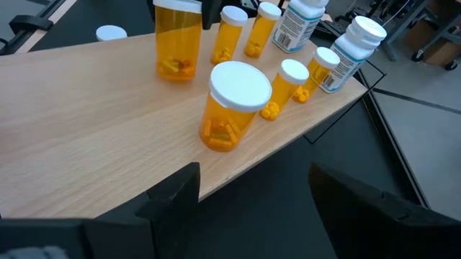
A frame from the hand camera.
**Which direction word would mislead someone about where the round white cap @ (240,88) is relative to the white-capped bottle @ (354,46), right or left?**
Right

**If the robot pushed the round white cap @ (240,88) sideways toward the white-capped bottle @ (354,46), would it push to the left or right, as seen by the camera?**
Right

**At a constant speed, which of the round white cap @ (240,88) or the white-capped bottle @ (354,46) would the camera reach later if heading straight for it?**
The white-capped bottle

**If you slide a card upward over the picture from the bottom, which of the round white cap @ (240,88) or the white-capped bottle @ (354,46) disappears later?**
The white-capped bottle

